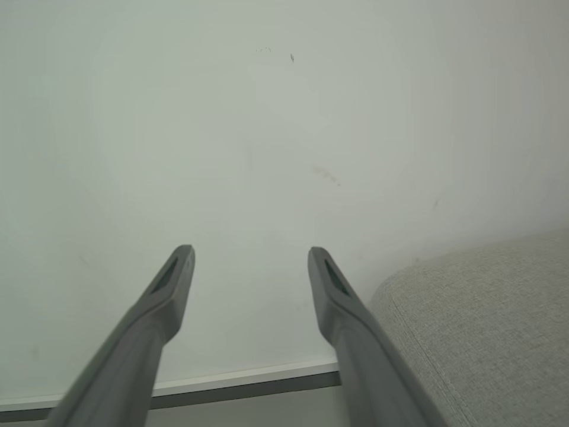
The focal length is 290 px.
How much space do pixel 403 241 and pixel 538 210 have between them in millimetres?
218

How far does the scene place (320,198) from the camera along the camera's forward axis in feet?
1.463

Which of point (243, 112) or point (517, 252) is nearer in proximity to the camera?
point (517, 252)

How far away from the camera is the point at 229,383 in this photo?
0.556 metres

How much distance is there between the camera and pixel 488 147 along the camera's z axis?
44.2 centimetres

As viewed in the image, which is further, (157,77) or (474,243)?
(474,243)

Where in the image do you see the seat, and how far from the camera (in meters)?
[516, 321], 0.248 meters

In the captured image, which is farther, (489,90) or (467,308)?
(489,90)

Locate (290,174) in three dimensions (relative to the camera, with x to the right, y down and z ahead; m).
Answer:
(0.007, -0.057, 0.427)

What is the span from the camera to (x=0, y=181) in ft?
1.265

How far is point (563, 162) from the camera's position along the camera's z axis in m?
0.458

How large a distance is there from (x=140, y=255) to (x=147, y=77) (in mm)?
268

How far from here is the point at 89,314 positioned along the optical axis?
48.5 centimetres

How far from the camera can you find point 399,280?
351mm

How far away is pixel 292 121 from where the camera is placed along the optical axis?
0.400 meters

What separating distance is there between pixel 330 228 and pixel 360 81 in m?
0.213

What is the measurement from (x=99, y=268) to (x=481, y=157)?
618 mm

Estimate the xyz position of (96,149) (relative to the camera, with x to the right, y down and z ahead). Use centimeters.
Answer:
(-26.6, -9.1, 38.4)
